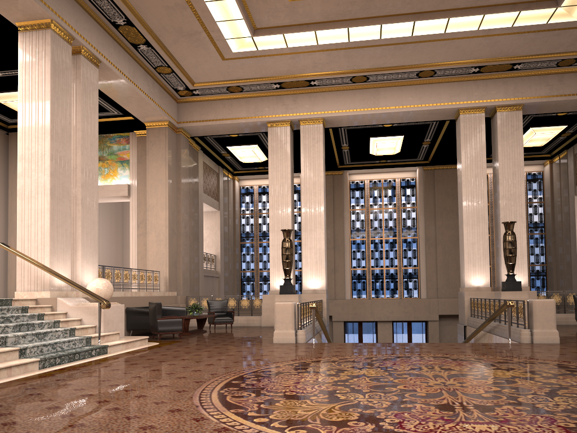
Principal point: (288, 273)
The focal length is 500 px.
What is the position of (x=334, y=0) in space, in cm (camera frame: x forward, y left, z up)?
(1098, -102, 603)

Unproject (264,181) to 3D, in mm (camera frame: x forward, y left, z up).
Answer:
(23023, 1111, 4250)

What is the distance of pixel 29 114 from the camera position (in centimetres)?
965

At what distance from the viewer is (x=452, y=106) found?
14.5m

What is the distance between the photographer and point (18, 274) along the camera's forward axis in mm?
9549

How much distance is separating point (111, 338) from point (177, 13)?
7.36m

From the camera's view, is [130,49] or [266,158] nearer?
[130,49]

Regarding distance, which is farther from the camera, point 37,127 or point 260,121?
point 260,121

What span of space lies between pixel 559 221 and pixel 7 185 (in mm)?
20449

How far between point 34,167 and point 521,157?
1263 centimetres

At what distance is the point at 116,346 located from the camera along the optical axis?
28.9ft

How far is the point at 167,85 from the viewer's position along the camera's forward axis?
48.6 feet

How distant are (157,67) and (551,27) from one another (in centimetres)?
1009

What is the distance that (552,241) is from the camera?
20.4 m

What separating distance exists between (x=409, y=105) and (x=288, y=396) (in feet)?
40.1

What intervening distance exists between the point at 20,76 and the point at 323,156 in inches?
336

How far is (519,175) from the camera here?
1433 cm

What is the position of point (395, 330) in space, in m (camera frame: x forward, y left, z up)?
(21.46, -4.62, -2.47)

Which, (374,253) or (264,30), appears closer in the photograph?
(264,30)

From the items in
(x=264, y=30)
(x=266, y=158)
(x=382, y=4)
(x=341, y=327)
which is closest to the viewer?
(x=382, y=4)

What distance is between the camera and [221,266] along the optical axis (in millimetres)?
20733

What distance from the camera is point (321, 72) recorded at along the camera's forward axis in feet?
46.7

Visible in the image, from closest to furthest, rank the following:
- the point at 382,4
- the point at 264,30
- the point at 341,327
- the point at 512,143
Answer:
1. the point at 382,4
2. the point at 264,30
3. the point at 512,143
4. the point at 341,327
